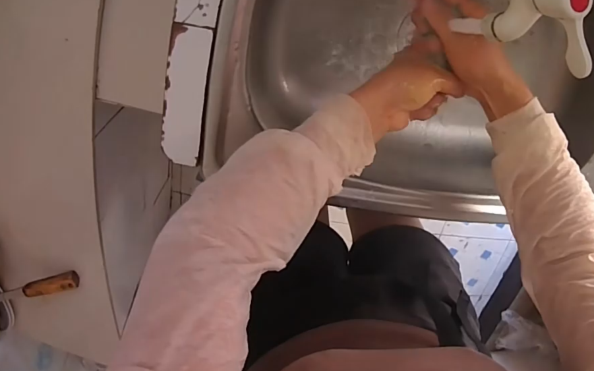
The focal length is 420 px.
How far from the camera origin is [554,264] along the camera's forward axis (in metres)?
0.339

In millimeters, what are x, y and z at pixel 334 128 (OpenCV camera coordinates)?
(33, -49, 360)

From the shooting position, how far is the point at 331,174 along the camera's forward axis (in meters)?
0.369

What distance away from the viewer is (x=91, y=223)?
1.848ft

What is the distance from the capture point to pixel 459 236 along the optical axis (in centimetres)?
145.3

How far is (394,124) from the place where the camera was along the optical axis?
380mm

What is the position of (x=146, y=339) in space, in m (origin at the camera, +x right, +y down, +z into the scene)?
(-0.102, 0.101, 0.246)

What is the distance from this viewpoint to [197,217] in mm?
345

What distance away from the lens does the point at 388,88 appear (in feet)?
1.204

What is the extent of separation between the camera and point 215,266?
12.17 inches

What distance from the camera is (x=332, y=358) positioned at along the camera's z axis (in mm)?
309
